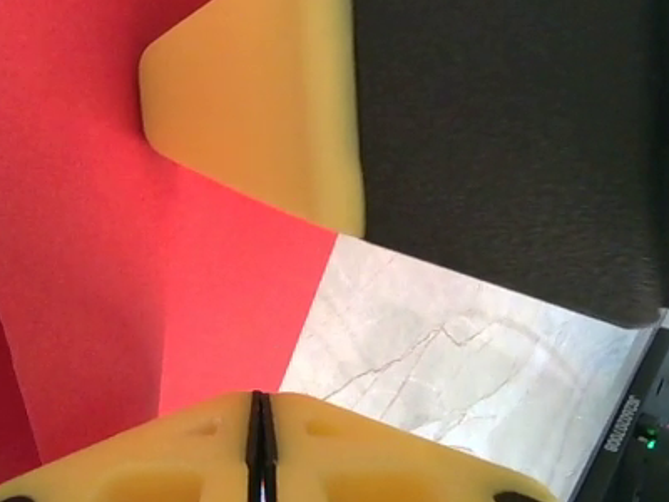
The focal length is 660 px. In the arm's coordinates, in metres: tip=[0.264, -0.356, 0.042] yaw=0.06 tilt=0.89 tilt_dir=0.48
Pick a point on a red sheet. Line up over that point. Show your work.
Red sheet: at (66, 25)
Going straight down, the gripper lands at: (155, 378)
Offset right in the picture ≈ -0.016 m
Offset up in the picture ≈ 0.055 m
Picture right, in the arm's axes = (cos(yaw), sin(yaw)) = (cos(0.06), sin(0.06)) = (0.998, 0.060)
Picture up, in the arm's axes = (-sin(yaw), cos(yaw)) = (-0.060, 0.998)
Move = offset right * picture right + offset up * picture up = -0.016 * (0.998, 0.060) + 0.055 * (-0.060, 0.998) = (-0.019, 0.054) m
Goal = tip + move = (0.264, -0.356) + (-0.019, 0.054) = (0.245, -0.302) m
Length of the move = sqrt((-0.019)^2 + 0.054^2) = 0.057 m
Lined up already (within 0.02 m)? 0.057 >= 0.02, so no
